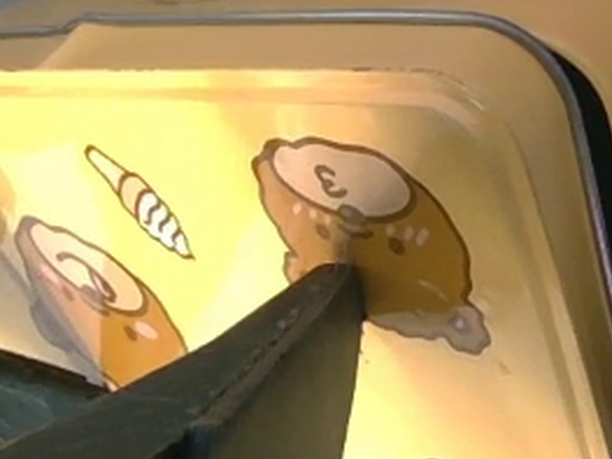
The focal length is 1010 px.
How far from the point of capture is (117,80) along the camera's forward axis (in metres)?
0.163

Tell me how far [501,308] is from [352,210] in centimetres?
2.5

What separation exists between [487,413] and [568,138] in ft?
0.152

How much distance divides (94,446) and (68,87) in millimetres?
98

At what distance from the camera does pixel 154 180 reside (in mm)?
173

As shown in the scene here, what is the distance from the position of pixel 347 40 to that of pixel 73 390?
0.127 m

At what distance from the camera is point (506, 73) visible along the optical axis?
0.113 meters

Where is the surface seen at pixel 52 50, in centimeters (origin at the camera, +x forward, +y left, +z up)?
(18.8, 4.2, 3.2)

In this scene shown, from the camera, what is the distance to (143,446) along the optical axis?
0.286ft

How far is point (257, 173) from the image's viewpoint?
5.89 inches

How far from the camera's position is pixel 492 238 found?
4.78 inches

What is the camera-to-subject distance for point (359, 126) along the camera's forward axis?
0.127 metres

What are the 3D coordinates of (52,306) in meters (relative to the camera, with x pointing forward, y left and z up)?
(0.236, 0.052, -0.016)

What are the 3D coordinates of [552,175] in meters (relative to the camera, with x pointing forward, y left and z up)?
(0.114, -0.029, 0.006)

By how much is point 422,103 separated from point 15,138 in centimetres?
10.6

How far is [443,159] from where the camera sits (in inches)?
4.72

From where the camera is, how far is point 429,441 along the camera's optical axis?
158 mm
